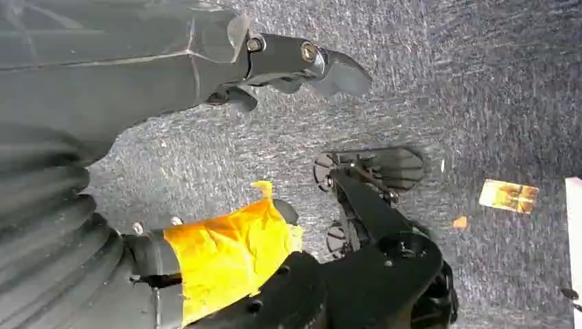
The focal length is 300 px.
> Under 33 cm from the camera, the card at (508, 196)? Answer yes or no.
No.
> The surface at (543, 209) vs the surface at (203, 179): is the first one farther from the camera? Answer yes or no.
No.
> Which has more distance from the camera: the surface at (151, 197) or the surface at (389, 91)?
The surface at (151, 197).
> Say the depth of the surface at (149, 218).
About 109 cm.
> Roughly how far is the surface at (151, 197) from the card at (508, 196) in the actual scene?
About 106 cm.
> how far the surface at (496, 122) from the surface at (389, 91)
About 22 cm.
